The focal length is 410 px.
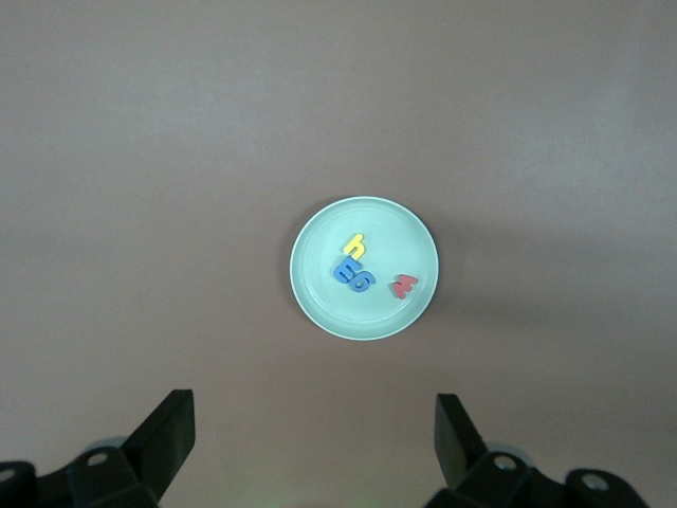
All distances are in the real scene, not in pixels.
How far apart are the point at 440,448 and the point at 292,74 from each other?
496mm

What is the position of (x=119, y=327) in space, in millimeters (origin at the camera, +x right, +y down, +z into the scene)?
(-324, 100, 593)

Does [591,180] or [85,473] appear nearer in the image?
[85,473]

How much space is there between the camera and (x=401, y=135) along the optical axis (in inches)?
21.27

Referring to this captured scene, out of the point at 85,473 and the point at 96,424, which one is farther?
the point at 96,424

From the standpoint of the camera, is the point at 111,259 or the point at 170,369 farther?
the point at 170,369

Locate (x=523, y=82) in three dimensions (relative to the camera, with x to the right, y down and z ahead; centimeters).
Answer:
(23.5, -22.9, 52.7)

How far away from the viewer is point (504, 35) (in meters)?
0.515

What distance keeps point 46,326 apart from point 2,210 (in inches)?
6.77

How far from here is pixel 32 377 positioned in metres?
0.608

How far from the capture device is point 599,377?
61.8 cm

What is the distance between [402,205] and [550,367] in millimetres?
340

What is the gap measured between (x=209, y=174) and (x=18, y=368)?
0.415 metres

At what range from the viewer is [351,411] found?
0.625 m

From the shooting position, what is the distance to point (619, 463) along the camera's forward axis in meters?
0.650

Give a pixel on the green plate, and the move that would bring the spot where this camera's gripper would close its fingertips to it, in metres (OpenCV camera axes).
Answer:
[364,316], offset (0.043, 0.021, 0.423)

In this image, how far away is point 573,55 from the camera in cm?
52.1

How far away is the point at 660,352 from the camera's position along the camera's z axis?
61.1 centimetres
